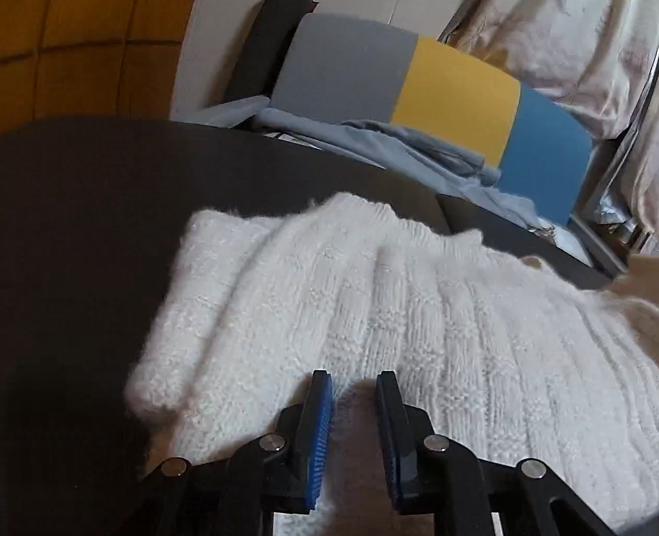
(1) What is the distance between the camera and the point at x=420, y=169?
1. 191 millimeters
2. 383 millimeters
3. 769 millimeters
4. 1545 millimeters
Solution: 3. 769 millimeters
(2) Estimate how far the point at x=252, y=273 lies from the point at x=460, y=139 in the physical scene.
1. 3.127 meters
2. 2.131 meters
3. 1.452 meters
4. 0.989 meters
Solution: 4. 0.989 meters
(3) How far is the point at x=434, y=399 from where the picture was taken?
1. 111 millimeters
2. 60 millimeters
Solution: 1. 111 millimeters
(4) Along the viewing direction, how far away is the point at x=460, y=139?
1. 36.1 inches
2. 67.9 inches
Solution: 1. 36.1 inches
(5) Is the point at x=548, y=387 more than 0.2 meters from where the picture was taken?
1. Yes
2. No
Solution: 2. No
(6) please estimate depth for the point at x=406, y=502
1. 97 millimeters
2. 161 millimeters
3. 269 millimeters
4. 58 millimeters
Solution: 4. 58 millimeters
